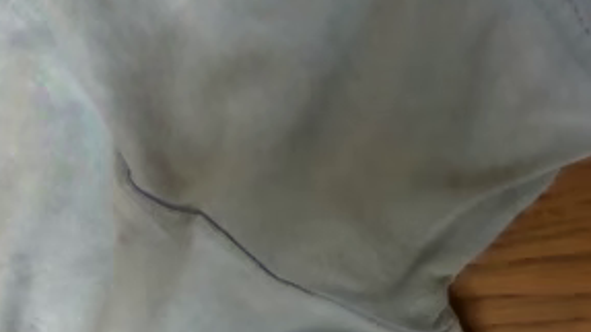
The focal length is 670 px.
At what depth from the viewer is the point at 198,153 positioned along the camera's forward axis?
18.9cm

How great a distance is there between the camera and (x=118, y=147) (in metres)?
0.191

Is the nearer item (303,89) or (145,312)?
(303,89)

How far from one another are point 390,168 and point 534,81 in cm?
4.1

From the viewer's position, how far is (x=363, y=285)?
19.9 centimetres

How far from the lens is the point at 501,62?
174 millimetres

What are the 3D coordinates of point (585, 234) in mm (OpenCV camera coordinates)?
(73, 17, 188)

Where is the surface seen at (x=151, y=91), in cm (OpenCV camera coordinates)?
(-4.1, -2.1, 18.4)

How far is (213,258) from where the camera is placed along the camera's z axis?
201mm

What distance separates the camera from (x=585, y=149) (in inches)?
7.09

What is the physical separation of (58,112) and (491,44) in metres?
0.118

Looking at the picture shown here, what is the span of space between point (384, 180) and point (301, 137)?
0.025 m

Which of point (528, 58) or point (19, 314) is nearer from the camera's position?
point (528, 58)

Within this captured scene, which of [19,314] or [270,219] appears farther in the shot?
[19,314]

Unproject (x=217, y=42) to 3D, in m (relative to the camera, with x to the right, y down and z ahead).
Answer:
(-0.021, -0.033, 0.177)

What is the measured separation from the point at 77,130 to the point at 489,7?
11.5 centimetres

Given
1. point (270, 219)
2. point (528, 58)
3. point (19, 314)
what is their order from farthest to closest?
point (19, 314) > point (270, 219) > point (528, 58)

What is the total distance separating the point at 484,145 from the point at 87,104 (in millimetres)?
108

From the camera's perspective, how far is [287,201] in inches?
7.56

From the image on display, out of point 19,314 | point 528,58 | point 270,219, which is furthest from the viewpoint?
point 19,314

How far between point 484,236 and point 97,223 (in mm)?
110

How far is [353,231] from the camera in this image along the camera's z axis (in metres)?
0.194

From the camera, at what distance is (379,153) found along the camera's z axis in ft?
0.606
